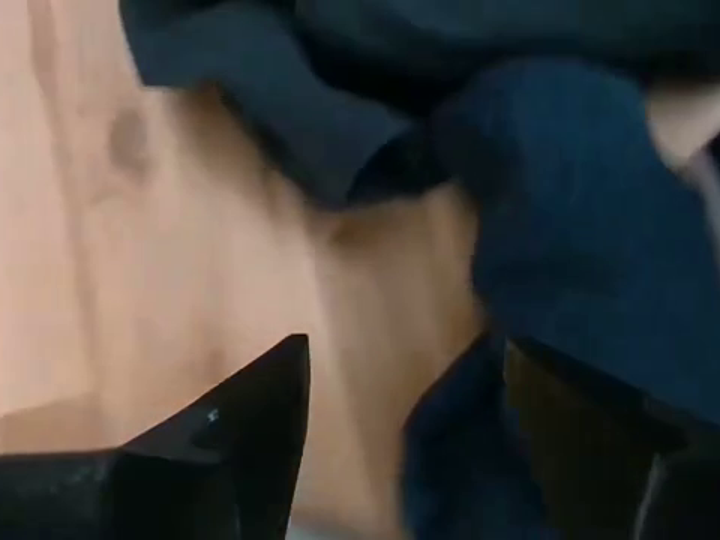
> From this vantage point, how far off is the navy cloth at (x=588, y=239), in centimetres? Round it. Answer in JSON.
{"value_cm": 14}
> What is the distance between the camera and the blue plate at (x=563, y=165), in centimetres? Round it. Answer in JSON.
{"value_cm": null}
